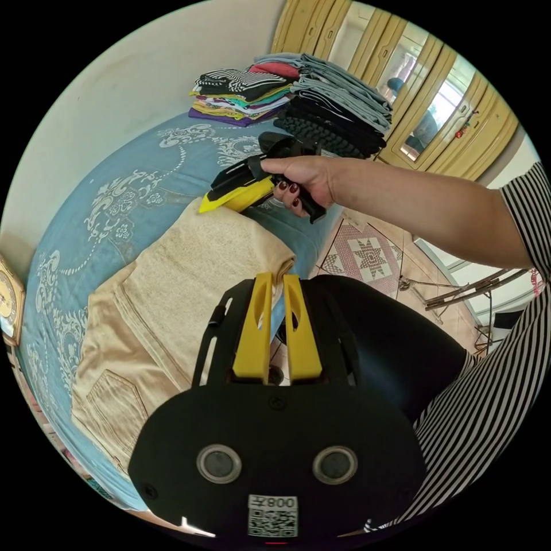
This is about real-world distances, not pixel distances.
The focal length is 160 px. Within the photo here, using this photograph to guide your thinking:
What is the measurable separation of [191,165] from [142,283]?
18.00 inches

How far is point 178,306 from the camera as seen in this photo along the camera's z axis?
11.30 inches

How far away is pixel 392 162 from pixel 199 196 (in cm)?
176.2

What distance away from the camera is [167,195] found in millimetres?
389

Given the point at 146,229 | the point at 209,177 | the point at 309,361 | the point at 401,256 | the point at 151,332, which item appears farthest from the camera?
the point at 401,256

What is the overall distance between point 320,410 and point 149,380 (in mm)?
370

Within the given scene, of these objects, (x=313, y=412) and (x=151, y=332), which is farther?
(x=151, y=332)

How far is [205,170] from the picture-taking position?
0.443m

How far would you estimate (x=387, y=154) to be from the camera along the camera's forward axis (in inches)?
40.98

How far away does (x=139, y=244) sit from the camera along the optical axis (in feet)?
1.076

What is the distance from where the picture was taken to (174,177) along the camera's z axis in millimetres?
417

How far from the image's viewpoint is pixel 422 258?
154.7cm

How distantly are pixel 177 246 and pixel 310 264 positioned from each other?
323mm

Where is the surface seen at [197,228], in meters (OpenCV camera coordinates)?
(-0.180, -0.117, 0.321)

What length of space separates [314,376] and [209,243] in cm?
33.0

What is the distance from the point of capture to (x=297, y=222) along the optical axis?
41.2 centimetres

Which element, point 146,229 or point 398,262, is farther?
point 398,262

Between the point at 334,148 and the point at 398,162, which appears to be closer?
the point at 334,148

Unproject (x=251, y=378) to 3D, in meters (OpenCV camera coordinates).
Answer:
(-0.011, 0.042, 0.061)

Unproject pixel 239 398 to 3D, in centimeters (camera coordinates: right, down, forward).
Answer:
(-1.4, 4.2, 4.8)

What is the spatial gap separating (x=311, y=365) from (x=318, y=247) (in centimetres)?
39.7

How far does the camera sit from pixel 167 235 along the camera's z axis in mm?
320

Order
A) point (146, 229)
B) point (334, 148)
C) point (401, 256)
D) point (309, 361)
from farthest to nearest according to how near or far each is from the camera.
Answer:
point (401, 256) → point (334, 148) → point (146, 229) → point (309, 361)
